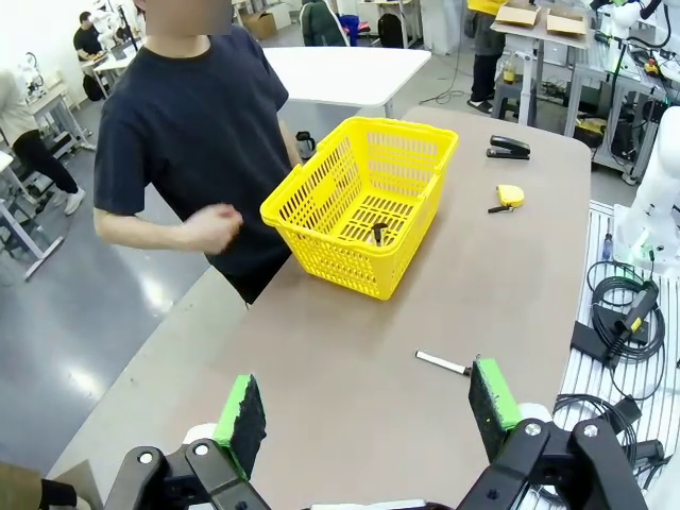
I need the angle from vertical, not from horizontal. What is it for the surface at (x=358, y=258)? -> 15°
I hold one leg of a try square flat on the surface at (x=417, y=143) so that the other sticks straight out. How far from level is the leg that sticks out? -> 5°
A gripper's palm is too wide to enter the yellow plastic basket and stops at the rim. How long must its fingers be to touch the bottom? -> 184 millimeters
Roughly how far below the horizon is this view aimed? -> 48°
